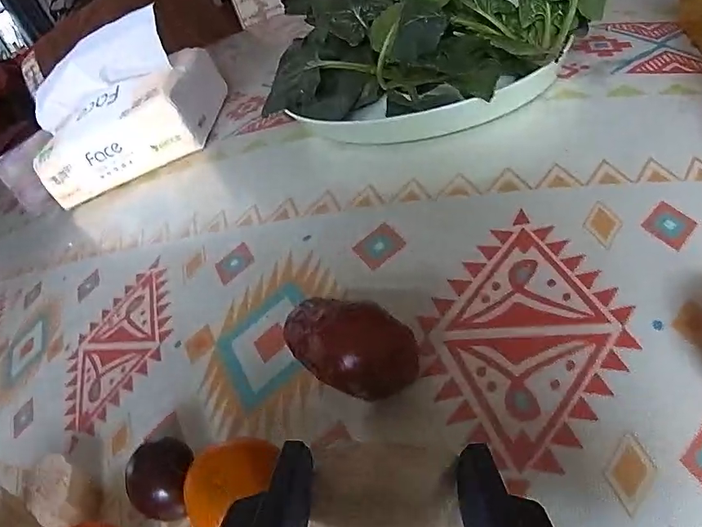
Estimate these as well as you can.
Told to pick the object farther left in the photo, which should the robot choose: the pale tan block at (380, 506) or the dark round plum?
the dark round plum

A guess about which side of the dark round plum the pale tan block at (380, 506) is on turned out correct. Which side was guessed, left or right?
right

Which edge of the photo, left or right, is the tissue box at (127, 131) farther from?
right

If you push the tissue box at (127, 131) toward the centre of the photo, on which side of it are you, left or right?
left

